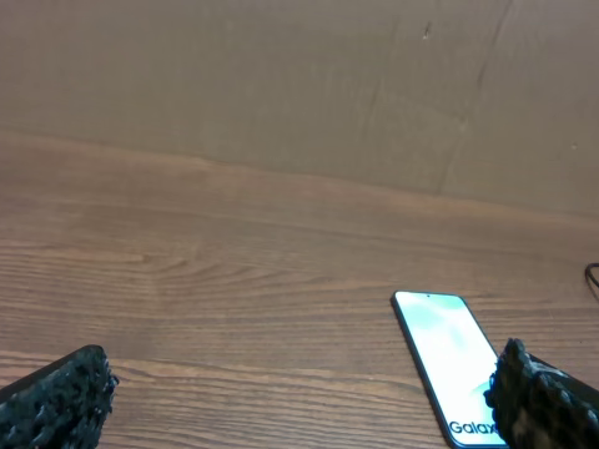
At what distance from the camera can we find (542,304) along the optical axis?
433mm

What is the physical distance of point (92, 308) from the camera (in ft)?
1.05

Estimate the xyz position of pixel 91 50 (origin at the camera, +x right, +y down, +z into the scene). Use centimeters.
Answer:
(-26.2, -22.0, 51.4)

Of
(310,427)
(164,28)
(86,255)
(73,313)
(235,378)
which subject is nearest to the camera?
(310,427)

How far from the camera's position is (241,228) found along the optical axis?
0.46m

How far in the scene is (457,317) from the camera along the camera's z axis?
375mm

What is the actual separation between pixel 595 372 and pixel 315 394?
10.50 inches

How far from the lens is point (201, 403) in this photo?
26.7 cm

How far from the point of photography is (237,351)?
31.0 centimetres

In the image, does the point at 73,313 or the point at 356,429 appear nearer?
the point at 356,429

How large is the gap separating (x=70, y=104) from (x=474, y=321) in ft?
1.84

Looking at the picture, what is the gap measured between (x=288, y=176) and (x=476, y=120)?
29.0 cm

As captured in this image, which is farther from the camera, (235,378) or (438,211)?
(438,211)

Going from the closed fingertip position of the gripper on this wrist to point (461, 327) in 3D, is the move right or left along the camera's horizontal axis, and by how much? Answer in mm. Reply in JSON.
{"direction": "right", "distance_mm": 146}

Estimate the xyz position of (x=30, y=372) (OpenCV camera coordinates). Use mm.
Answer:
(-175, 96, 265)

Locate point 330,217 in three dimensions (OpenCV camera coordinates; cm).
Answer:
(3.9, -0.9, 51.6)

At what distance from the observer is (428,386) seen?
0.31 m

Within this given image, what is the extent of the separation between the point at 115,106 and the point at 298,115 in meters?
0.25

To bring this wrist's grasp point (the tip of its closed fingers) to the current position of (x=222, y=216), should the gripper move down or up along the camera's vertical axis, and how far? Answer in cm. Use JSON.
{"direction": "up", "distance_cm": 4.3}

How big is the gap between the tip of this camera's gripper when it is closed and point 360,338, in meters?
0.26

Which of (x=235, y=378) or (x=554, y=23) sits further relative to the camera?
(x=554, y=23)

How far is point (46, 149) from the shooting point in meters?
0.54

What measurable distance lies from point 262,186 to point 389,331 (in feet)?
0.92

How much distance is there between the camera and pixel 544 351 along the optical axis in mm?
369

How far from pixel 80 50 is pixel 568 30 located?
0.65 m

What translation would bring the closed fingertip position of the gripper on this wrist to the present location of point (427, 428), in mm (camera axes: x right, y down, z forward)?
(88, 109, 185)

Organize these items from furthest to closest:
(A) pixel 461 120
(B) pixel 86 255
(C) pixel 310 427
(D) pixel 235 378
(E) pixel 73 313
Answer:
1. (A) pixel 461 120
2. (B) pixel 86 255
3. (E) pixel 73 313
4. (D) pixel 235 378
5. (C) pixel 310 427
